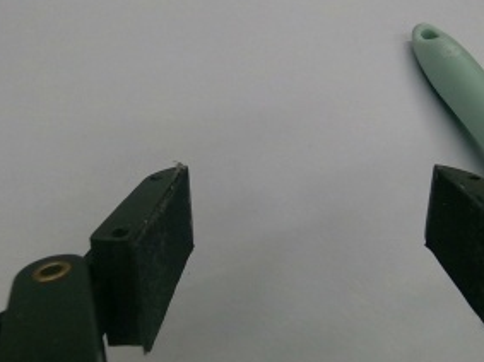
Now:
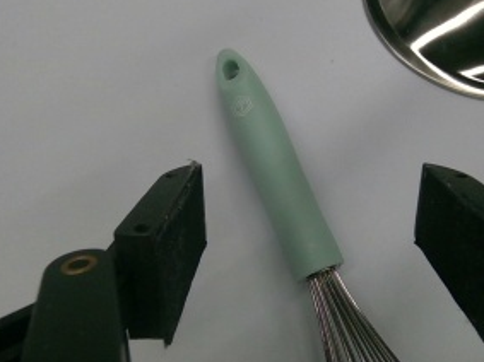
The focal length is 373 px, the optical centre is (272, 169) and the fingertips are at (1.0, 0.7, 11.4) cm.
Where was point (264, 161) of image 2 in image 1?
[469, 86]
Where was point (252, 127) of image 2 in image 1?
[459, 65]
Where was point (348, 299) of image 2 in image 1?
out of view
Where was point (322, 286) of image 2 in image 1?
out of view
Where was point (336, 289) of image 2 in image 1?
out of view
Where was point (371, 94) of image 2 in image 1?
out of view
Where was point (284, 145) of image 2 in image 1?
out of view
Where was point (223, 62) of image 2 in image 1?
[420, 30]
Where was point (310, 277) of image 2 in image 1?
out of view
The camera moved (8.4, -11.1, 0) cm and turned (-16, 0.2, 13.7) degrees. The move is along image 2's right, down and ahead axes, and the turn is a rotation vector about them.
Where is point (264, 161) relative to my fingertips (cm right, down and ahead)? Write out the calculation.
In image 1: (469, 86)
Lens distortion: small
Without the rotation = (469, 86) rotated by (16, -0.2, -13.7) degrees = (451, -86)
Disparity in y = -86 − 161 = -247 px
Pixels from centre = -86 − 169 = -255 px
Depth = (focal length × move down − pixels from centre × move ahead) ÷ disparity = (373 × (-11.1) − (-255) × 0) ÷ (-247) = (-4140.3 − 0) ÷ (-247) = -4140.3 ÷ (-247) = 16.8 cm
Right of the camera = (x − centre x) × depth ÷ focal length = (264 − 272) × 16.8 ÷ 373 = -0.4 cm
Down from the camera = (y − centre y) × depth ÷ focal length = (161 − 169) × 16.8 ÷ 373 = -0.4 cm
From the fingertips = (right, down, depth) − fingertips = (-0.4, -0.4, 16.8) − (1.0, 0.7, 11.4) = (-1.4, -1.1, 5.4) cm
Between the fingers? no
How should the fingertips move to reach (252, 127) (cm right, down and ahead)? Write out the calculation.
In image 1: (459, 65)
Lens distortion: small
Without the rotation = (459, 65) rotated by (16, -0.2, -13.7) degrees = (437, -110)
Disparity in y = -110 − 127 = -237 px
Pixels from centre = -110 − 169 = -279 px
Depth = (focal length × move down − pixels from centre × move ahead) ÷ disparity = (373 × (-11.1) − (-279) × 0) ÷ (-237) = (-4140.3 − 0) ÷ (-237) = -4140.3 ÷ (-237) = 17.5 cm
Right of the camera = (x − centre x) × depth ÷ focal length = (252 − 272) × 17.5 ÷ 373 = -0.9 cm
Down from the camera = (y − centre y) × depth ÷ focal length = (127 − 169) × 17.5 ÷ 373 = -2.0 cm
From the fingertips = (right, down, depth) − fingertips = (-0.9, -2.0, 17.5) − (1.0, 0.7, 11.4) = (-1.9, -2.7, 6.1) cm
Between the fingers? no
